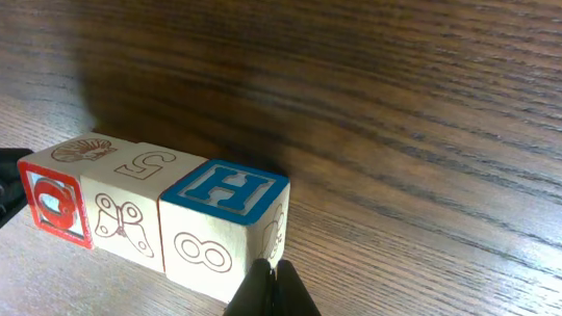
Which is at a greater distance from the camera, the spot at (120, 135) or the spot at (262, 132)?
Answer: spot at (120, 135)
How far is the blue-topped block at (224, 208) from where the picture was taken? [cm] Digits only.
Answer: 9.4
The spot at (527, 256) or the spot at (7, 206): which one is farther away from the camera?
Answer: spot at (7, 206)
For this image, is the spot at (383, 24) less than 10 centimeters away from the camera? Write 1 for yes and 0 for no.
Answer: 1
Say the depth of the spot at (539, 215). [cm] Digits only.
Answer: 8.8
